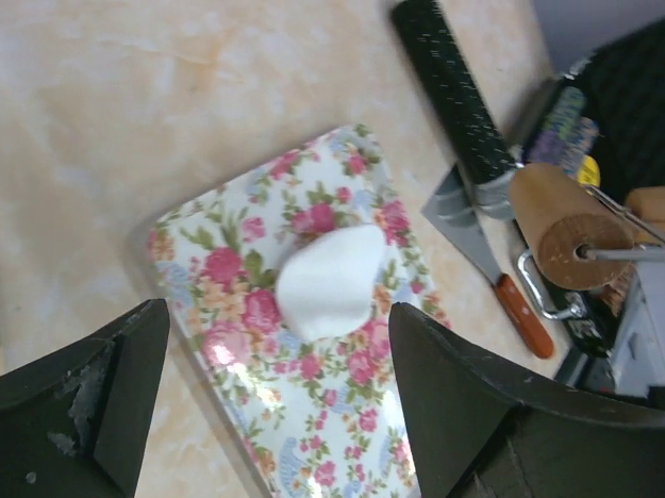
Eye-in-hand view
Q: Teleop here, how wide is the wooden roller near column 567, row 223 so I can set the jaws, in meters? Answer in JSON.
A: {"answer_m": 0.030}
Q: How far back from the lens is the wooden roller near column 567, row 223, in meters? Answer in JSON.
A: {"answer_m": 0.159}
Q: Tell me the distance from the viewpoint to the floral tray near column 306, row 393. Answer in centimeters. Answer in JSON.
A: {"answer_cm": 31.6}
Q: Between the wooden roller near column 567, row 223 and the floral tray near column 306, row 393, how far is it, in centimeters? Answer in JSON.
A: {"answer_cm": 20.6}
